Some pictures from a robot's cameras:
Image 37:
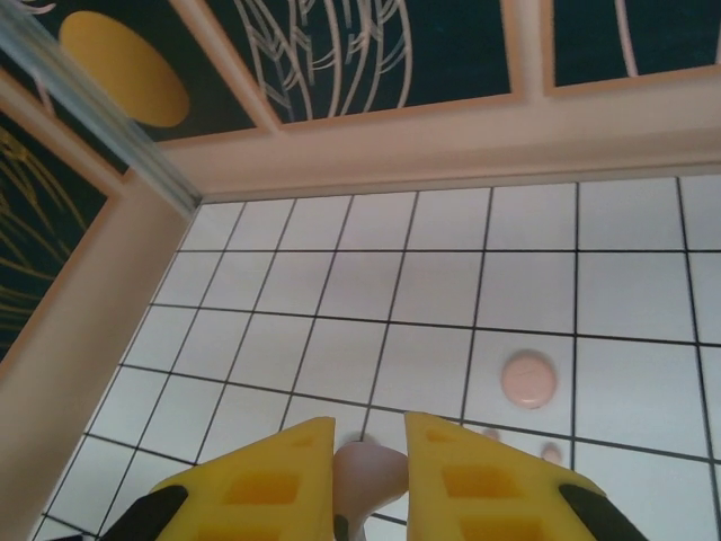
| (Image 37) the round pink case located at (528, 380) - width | 0.053 m |
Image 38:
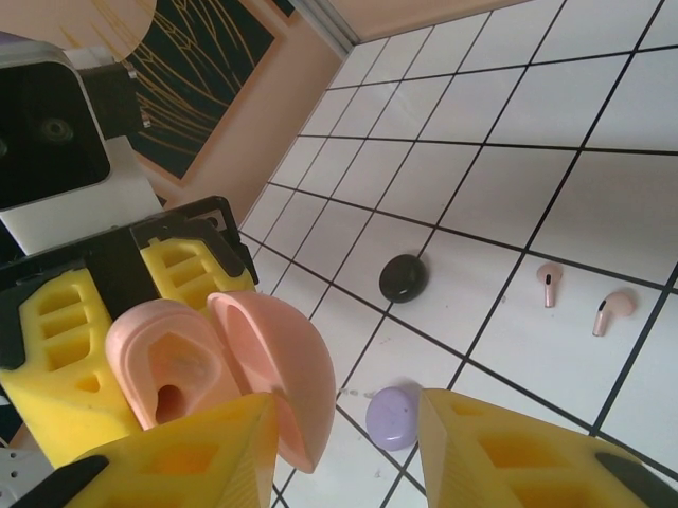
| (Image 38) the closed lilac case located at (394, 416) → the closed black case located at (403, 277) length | 0.126 m |
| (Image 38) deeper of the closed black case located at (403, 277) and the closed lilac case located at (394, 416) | the closed black case |
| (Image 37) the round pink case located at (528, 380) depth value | 0.428 m |
